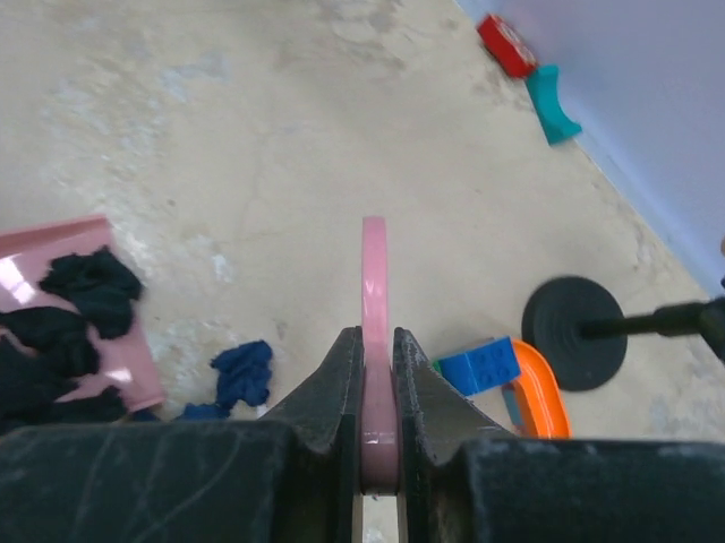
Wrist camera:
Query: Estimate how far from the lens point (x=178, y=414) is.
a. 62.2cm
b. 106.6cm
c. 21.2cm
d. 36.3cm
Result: d
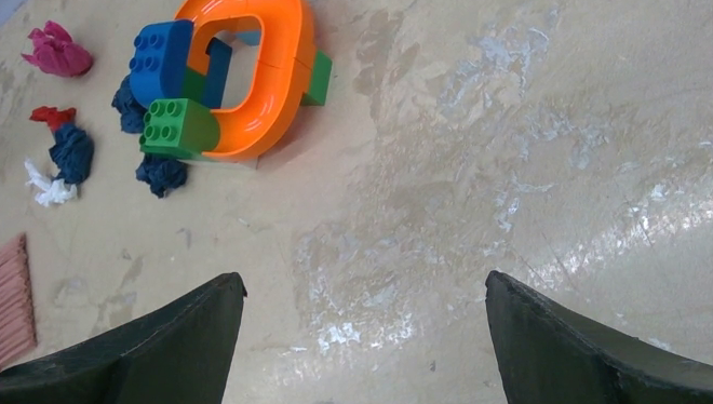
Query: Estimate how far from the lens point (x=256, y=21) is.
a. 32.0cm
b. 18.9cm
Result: a
